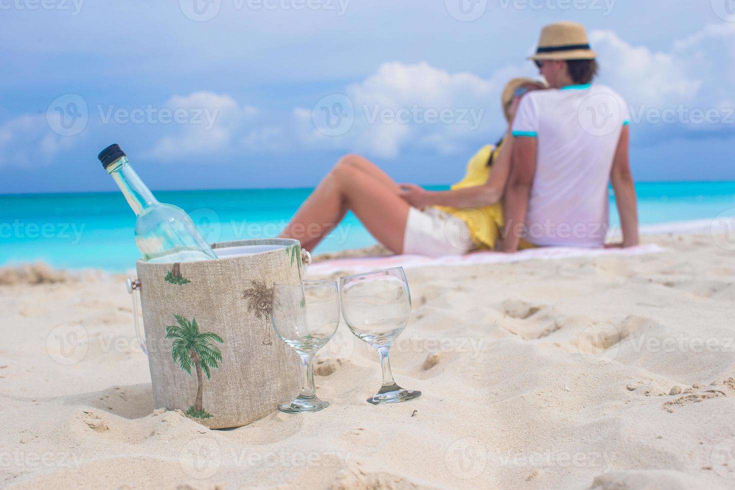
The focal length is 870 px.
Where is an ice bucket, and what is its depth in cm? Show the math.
Position in the image: (219, 333)
Edges: (212, 427), (228, 242)
Apparent span = √((228 − 212)² + (427 − 242)²) = 186 px
Physical span ≈ 23.7 cm
Distance = focal length × physical span ÷ apparent span = 870 × 23.7 ÷ 186 = 110.9 cm
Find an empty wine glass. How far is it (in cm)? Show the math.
Position in the image: (379, 320)
Edges: (370, 273), (394, 402)
Apparent span = √((394 − 370)² + (402 − 273)²) = 131 px
Physical span ≈ 16.6 cm
Distance = focal length × physical span ÷ apparent span = 870 × 16.6 ÷ 131 = 110.2 cm
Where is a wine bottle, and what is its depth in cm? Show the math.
Position in the image: (156, 217)
Edges: (101, 151), (191, 260)
Apparent span = √((191 − 101)² + (260 − 151)²) = 141 px
Physical span ≈ 18.5 cm
Distance = focal length × physical span ÷ apparent span = 870 × 18.5 ÷ 141 = 114.1 cm
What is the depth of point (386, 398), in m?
1.11
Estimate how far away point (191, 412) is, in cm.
112.0
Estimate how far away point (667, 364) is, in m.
1.18
